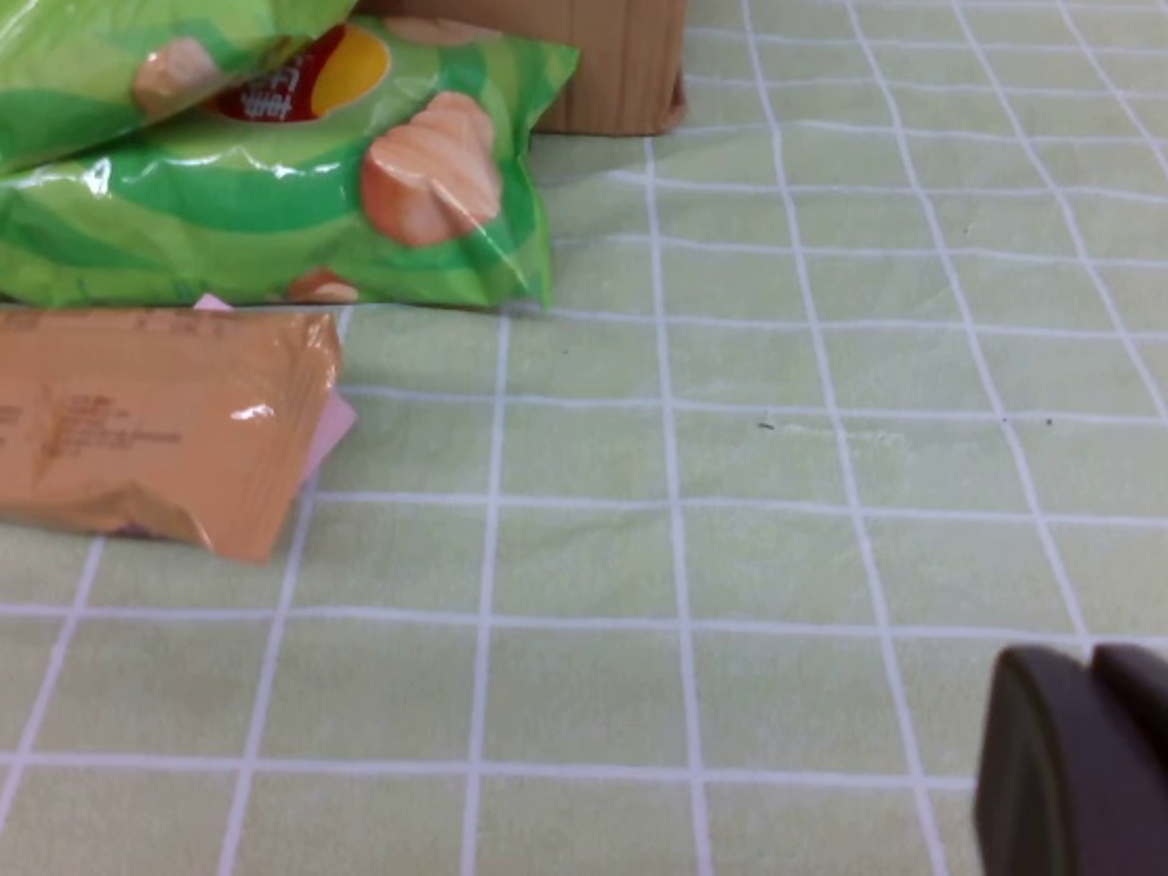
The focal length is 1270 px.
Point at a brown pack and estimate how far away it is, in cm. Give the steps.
Position in the image: (104, 422)
Opposite edges: (119, 529), (122, 310)
Span in pixels = √((122 - 119)² + (529 - 310)²) = 219 px
Real span ≈ 5.4 cm
Distance = focal length × real span / span in pixels = 1270 × 5.4 / 219 = 31.3 cm
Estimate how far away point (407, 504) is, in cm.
33.2
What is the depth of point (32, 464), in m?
0.291
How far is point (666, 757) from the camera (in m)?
0.280
